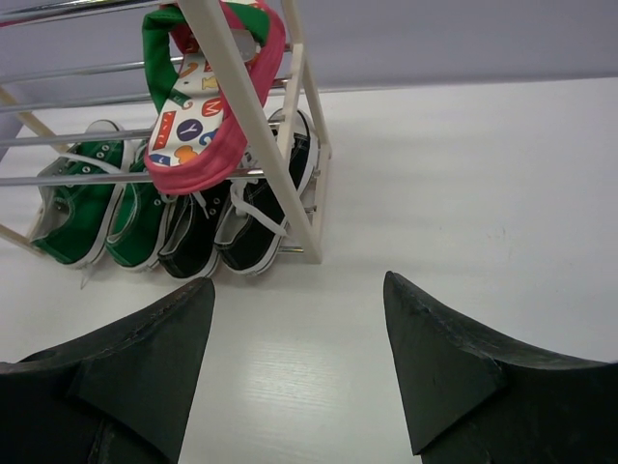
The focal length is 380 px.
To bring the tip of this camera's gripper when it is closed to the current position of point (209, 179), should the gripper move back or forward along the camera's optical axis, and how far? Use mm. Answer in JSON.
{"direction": "forward", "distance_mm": 167}

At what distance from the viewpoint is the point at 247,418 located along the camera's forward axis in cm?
42.5

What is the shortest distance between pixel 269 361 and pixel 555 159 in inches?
17.48

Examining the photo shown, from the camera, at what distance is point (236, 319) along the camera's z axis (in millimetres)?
483

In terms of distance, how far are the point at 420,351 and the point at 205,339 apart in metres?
0.075

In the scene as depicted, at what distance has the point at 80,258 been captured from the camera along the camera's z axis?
50.5 cm

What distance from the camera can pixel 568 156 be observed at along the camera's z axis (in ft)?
1.607

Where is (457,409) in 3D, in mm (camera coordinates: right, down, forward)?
(29, 35, 75)

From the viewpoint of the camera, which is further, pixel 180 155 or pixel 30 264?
pixel 30 264

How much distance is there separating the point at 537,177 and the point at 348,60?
320 millimetres

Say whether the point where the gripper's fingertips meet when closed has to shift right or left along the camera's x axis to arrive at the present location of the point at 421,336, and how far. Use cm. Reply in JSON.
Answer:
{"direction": "right", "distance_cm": 3.4}

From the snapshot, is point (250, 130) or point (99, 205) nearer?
point (250, 130)

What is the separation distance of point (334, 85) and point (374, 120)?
4.04 inches

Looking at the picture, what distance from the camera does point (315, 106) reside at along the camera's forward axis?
49.3 centimetres

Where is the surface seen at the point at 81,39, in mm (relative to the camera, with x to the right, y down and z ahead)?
(-384, -327, 631)

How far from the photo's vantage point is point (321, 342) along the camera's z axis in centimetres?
44.7

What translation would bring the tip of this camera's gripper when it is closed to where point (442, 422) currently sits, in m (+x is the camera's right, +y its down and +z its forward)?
(0.034, 0.023, -0.065)

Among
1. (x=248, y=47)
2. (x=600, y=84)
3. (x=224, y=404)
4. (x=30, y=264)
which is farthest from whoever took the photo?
(x=30, y=264)

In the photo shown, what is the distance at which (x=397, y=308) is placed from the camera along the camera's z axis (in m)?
0.125

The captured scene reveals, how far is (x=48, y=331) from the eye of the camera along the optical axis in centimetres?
53.4

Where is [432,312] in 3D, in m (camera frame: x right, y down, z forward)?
(0.032, 0.020, 0.099)

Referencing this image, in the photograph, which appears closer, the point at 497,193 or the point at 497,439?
the point at 497,439

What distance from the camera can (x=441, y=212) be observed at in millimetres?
493

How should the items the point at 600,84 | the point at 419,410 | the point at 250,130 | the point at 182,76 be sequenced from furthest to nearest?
the point at 600,84, the point at 182,76, the point at 250,130, the point at 419,410

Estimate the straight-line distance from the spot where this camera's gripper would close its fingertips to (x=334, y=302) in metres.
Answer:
0.326

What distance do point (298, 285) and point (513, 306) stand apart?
9.82 inches

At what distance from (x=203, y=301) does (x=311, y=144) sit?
1.367 feet
